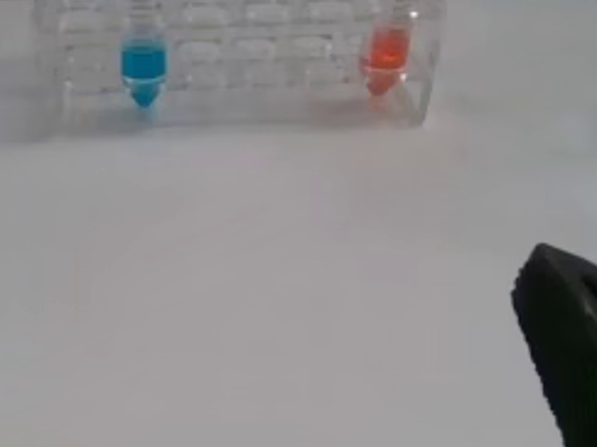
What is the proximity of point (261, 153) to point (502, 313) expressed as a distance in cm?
17.0

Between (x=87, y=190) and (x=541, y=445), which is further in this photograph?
(x=87, y=190)

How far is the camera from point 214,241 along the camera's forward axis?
1.333ft

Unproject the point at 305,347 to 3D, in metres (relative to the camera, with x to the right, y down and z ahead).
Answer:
(0.002, 0.054, 0.350)

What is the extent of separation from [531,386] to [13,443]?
8.33 inches

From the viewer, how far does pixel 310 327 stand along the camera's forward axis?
14.20 inches

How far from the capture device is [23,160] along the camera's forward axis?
45.5cm

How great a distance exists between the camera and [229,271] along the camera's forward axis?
15.23 inches

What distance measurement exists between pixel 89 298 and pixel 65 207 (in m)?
0.077

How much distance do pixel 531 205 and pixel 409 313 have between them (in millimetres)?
120

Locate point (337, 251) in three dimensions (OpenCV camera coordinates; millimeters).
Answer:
(18, 15, 407)

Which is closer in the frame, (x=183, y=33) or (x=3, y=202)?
(x=3, y=202)

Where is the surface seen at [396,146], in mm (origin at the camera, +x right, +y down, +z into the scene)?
(55, -45, 497)

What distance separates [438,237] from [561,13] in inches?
13.33

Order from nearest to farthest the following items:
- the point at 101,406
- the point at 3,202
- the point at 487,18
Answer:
the point at 101,406 < the point at 3,202 < the point at 487,18

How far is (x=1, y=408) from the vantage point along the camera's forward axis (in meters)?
0.303

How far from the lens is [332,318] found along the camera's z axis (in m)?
0.367

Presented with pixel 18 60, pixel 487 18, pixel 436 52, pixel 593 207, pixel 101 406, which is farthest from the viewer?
pixel 487 18

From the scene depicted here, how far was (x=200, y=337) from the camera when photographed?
34.8cm

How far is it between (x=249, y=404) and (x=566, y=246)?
194 millimetres

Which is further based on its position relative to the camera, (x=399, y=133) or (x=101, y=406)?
(x=399, y=133)

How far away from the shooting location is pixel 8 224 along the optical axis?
403 millimetres

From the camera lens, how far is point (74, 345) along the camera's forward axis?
1.104 feet
